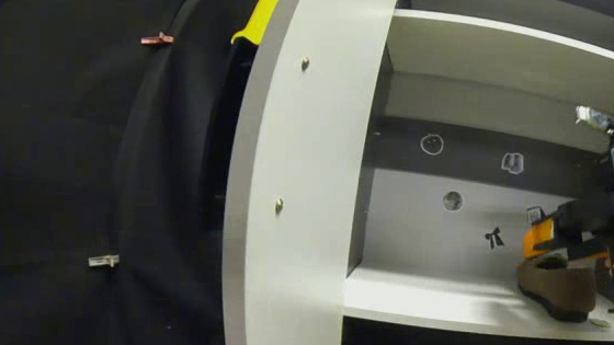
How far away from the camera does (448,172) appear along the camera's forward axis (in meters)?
0.627

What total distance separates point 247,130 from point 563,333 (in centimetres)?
43.7

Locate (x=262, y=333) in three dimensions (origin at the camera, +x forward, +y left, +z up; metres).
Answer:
(0.196, 0.033, -0.108)

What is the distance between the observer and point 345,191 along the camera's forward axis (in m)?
0.369

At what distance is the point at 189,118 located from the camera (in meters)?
0.985

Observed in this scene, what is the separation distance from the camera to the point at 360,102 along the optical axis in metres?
0.378

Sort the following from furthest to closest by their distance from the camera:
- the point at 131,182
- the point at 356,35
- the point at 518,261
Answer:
1. the point at 131,182
2. the point at 518,261
3. the point at 356,35

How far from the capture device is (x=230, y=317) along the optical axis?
0.179 meters

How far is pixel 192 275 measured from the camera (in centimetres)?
95.8

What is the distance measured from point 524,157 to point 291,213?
546 mm

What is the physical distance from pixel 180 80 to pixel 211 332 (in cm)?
84.2

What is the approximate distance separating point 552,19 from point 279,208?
0.689 m

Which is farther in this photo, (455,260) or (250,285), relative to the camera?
(455,260)

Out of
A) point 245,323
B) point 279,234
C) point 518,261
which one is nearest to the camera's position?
point 245,323

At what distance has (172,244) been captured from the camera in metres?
0.947

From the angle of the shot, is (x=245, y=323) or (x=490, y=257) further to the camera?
(x=490, y=257)

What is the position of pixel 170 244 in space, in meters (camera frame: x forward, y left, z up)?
(0.946, 0.405, -0.206)

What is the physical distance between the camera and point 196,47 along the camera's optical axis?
0.998 metres

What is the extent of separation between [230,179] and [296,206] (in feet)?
0.237

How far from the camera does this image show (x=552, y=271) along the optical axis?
36.9cm

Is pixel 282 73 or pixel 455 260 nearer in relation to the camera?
pixel 282 73

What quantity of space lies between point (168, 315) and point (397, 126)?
857mm

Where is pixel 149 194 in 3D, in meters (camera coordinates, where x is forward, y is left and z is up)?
(0.936, 0.456, -0.044)
